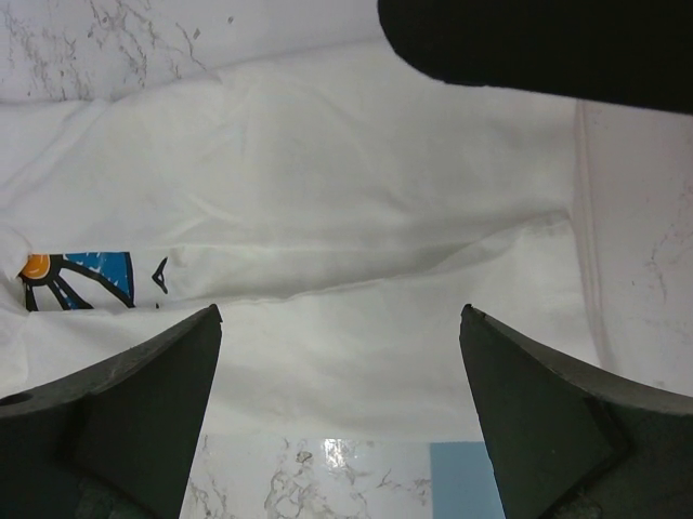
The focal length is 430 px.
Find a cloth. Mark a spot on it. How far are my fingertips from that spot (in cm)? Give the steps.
Where the fingertips would meet: pixel (338, 319), depth ≈ 14.9 cm
Cloth: pixel (340, 197), depth ≈ 26.9 cm
Forward = object depth − fingertip depth = 26.9 − 14.9 = 12.0 cm
Right of the fingertips ≈ -0.1 cm
Down from the fingertips ≈ -6.1 cm
Straight-line distance = √(forward² + right² + down²) = √(12.0² + (-0.1)² + (-6.1)²) = 13.5 cm
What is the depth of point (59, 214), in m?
0.326
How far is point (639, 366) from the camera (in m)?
0.229
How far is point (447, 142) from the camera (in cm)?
24.8
